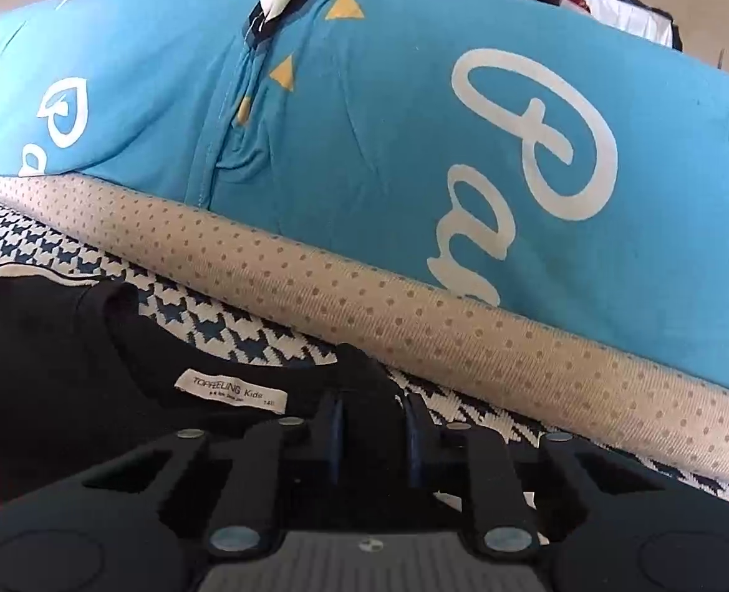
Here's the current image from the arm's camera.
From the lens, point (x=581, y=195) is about 181mm away.
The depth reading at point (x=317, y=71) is 209mm.
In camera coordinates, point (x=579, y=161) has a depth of 178mm.
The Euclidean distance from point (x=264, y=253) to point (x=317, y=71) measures 94mm.
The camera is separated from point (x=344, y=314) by 204mm.
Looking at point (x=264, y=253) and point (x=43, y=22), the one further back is point (x=43, y=22).
